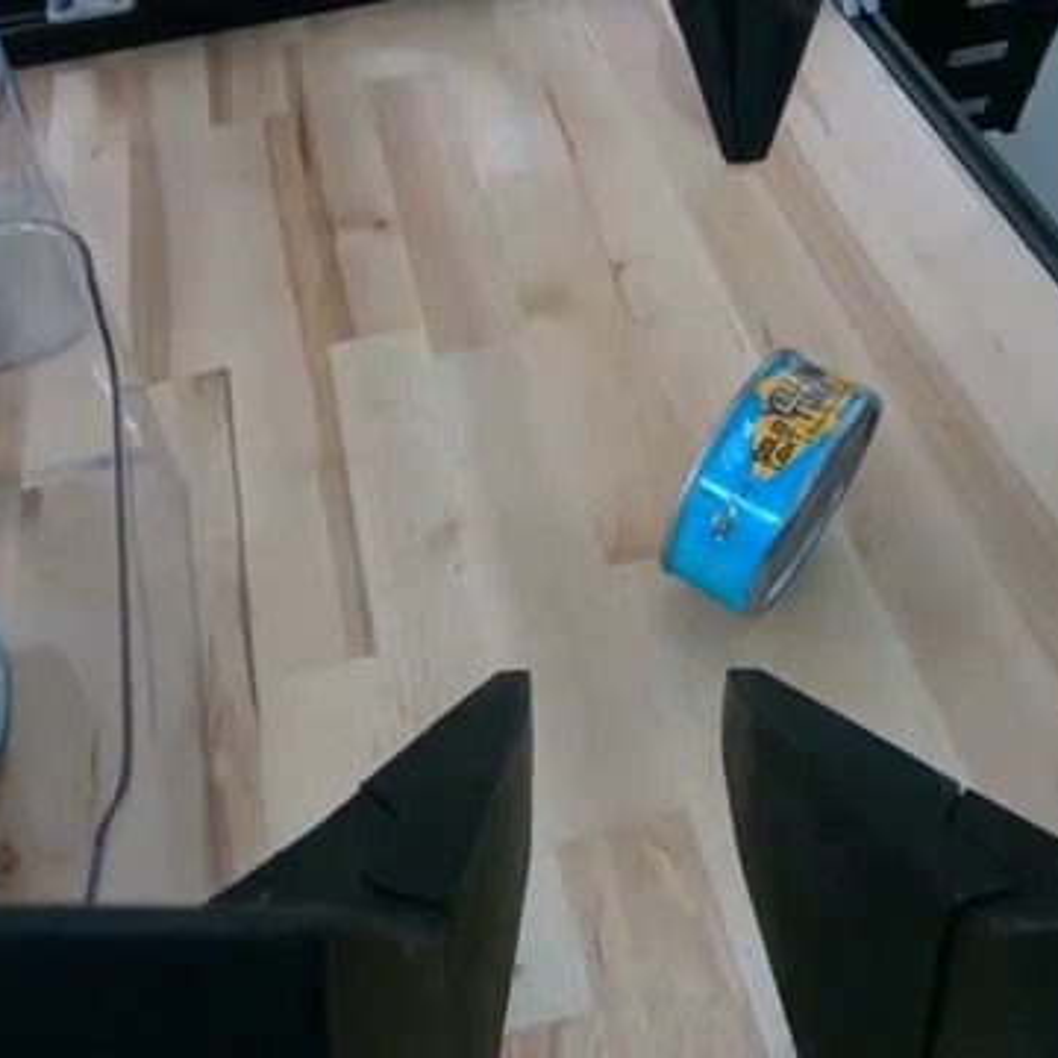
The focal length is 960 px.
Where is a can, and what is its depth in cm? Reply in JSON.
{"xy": [768, 480], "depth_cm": 27.5}
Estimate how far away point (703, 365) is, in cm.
40.2
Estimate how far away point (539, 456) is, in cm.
38.1
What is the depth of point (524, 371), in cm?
40.7
